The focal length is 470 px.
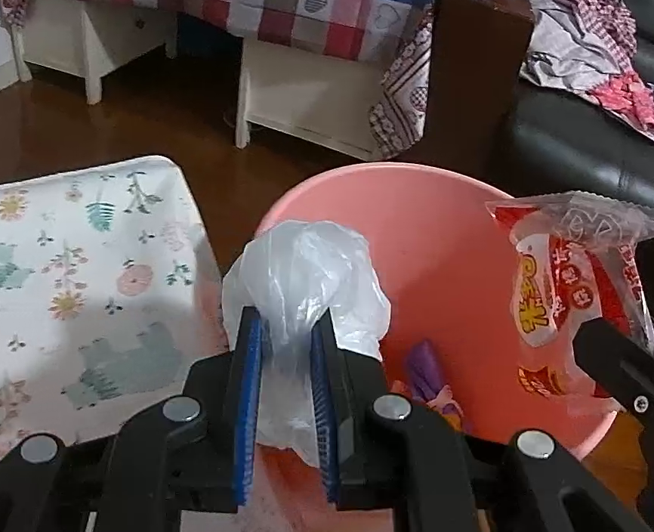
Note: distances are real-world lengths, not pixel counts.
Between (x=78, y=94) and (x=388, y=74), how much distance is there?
102.2cm

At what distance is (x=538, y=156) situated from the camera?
32.13 inches

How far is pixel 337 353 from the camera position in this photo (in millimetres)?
100

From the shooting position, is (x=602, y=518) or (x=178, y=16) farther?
(x=178, y=16)

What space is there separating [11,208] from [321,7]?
78.6cm

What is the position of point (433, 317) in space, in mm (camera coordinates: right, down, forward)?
(92, 45, 394)

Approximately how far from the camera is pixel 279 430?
13.2cm

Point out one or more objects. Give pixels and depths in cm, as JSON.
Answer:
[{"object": "crumpled white plastic bag", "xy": [306, 281], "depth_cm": 11.8}, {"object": "pink bucket", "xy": [450, 236], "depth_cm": 34.4}, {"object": "wrapper", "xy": [571, 281], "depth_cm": 14.3}]

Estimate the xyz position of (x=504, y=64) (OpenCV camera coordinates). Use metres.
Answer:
(0.338, -0.360, 0.760)

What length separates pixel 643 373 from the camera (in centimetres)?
11.3

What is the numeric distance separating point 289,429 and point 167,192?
0.212 meters

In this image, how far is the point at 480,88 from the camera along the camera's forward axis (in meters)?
0.802

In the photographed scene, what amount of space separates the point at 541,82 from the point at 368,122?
41.6 cm

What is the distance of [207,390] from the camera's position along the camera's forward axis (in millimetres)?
91

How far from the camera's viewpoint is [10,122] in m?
1.111

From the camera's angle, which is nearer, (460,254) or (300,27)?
(460,254)

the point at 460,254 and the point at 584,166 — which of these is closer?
the point at 460,254

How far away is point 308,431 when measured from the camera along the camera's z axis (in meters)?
0.128
